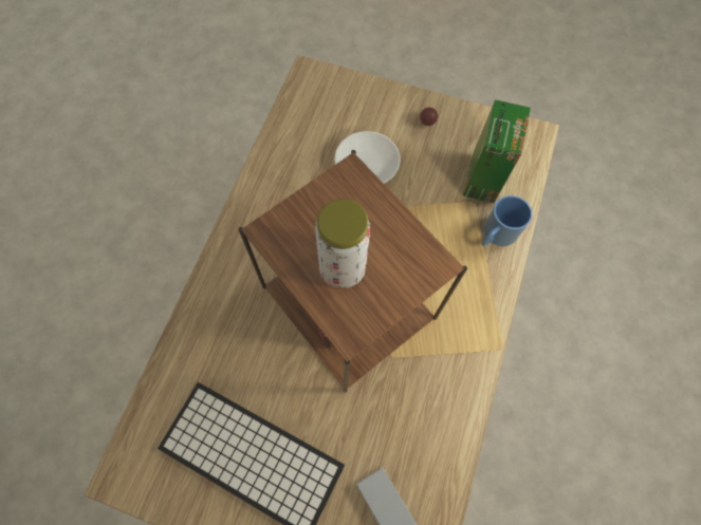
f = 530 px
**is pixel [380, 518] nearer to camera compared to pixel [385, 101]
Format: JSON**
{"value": true}

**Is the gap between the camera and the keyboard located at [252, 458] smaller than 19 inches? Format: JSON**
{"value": false}

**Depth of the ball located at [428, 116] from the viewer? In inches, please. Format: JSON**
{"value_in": 45.2}

